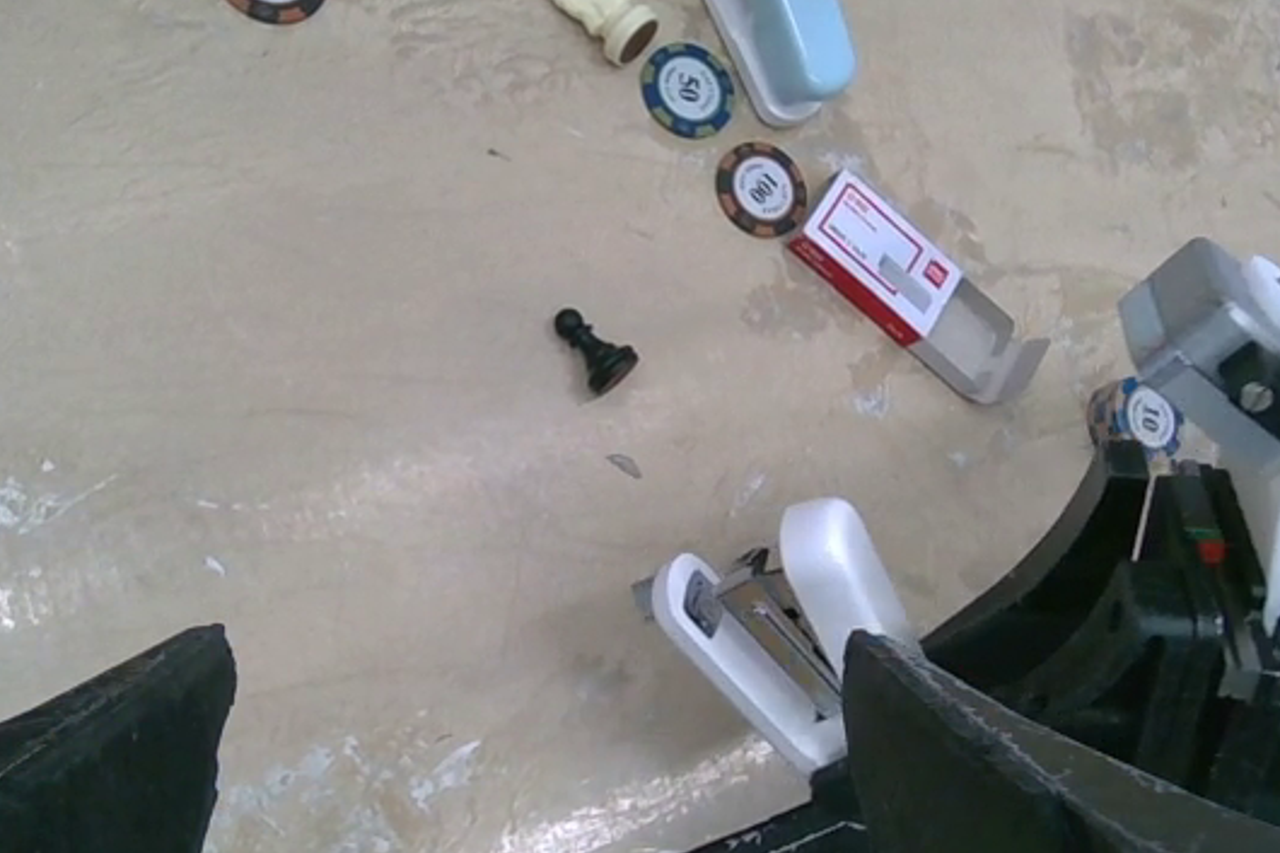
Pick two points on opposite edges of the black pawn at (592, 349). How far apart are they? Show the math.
Physical size ≈ 3.4 cm
Endpoints: (557, 314), (622, 379)
Apparent size = √((622 − 557)² + (379 − 314)²) = 92 px
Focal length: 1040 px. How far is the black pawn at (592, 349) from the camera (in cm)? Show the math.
Depth = focal length × physical size ÷ apparent size = 1040 × 3.4 ÷ 92 = 38.4 cm
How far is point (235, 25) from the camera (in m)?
0.358
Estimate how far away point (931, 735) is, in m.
0.110
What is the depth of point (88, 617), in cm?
31.8
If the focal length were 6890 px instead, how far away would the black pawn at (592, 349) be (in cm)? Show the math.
Depth = focal length × physical size ÷ apparent size = 6890 × 3.4 ÷ 92 = 254.6 cm
